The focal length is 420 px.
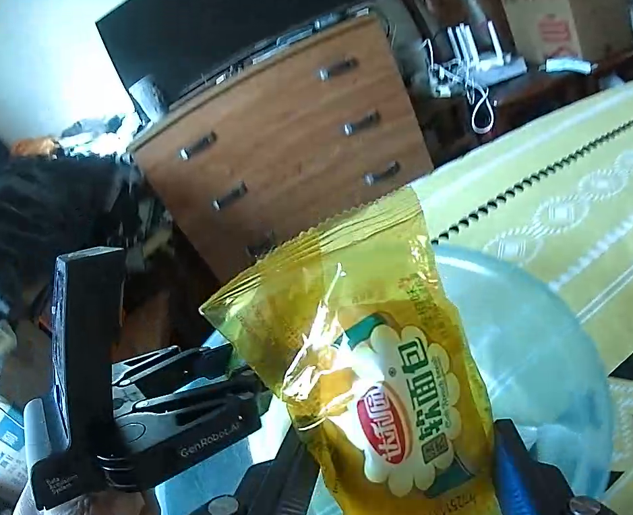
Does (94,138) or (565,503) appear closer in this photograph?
(565,503)

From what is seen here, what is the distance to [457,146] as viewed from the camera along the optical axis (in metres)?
1.307

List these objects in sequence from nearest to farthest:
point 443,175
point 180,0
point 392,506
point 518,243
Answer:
1. point 392,506
2. point 518,243
3. point 443,175
4. point 180,0

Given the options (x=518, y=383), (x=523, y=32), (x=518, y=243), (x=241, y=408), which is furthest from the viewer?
(x=523, y=32)

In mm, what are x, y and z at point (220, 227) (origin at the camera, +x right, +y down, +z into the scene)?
(-278, -90, 1177)

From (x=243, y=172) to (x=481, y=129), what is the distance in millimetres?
731

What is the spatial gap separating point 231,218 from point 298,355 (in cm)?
111.3

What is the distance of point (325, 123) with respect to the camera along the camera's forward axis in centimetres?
112.0

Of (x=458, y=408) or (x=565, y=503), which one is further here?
(x=458, y=408)

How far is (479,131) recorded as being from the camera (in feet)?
3.936

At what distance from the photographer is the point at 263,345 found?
0.320ft

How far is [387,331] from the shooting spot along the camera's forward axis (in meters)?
0.088

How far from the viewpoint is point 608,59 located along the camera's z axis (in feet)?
3.694

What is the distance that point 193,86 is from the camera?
109.8 cm

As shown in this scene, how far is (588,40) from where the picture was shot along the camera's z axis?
3.571ft

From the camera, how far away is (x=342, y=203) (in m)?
1.246

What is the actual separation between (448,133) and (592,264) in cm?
97.4

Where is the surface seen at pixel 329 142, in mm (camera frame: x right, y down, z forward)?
(29, -328, 1150)

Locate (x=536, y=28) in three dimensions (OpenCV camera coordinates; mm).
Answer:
(734, -885, 1195)

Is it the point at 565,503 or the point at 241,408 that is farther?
the point at 241,408

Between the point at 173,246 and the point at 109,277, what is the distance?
1.088m

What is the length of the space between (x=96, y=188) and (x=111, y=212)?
0.090 metres

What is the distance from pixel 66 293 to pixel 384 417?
0.130 m
